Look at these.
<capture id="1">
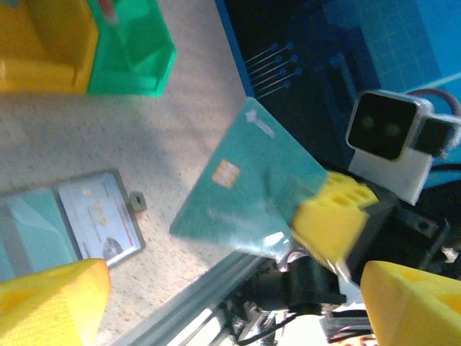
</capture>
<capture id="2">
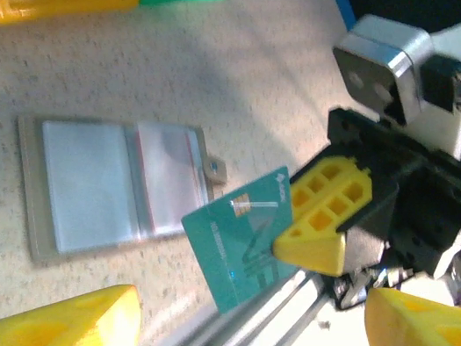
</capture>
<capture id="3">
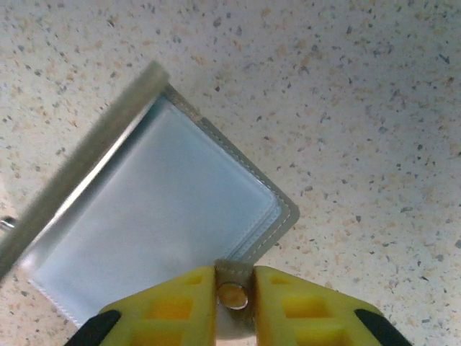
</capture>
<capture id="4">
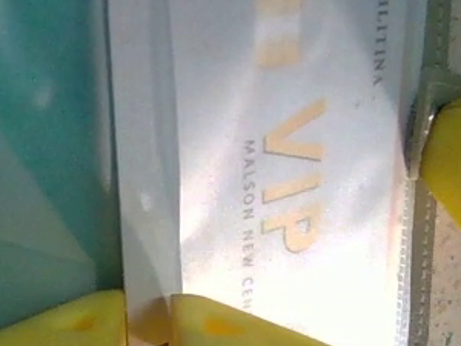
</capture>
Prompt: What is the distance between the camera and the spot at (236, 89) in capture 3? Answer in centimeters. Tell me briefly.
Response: 12.1 cm, roughly.

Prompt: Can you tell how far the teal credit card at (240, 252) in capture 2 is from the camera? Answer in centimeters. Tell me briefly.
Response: Roughly 17.2 cm.

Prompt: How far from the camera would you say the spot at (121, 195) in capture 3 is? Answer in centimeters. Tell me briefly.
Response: Depth: 11.0 cm.

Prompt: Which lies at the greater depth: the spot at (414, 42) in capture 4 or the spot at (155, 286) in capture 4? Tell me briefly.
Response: the spot at (414, 42) in capture 4

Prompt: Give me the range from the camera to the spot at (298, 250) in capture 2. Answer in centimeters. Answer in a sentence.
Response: It's roughly 17.8 cm from the lens.

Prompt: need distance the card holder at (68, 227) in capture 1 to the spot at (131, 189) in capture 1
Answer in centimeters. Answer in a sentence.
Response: They're about 9.6 cm apart.

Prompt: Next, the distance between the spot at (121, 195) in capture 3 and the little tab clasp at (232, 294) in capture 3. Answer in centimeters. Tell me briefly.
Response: Around 5.7 cm.

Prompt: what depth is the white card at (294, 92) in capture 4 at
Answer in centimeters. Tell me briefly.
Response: Roughly 10.1 cm.

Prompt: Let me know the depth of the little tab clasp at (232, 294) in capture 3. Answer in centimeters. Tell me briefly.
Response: Roughly 8.5 cm.

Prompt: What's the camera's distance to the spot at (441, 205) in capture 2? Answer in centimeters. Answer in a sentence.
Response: I'd say 17.8 cm.

